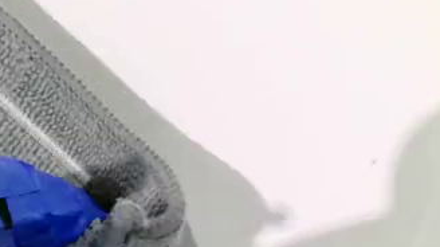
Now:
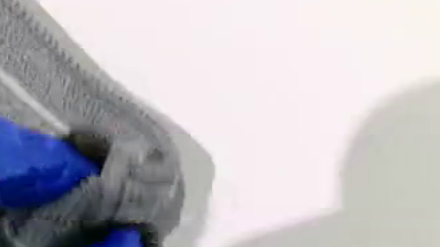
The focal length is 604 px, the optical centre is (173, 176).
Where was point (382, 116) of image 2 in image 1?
out of view
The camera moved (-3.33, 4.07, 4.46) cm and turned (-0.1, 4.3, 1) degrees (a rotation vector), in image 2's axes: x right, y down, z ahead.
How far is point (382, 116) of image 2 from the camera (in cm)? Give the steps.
Same point in image 1: out of view, so can't triangulate
Depth ≈ 12.8 cm
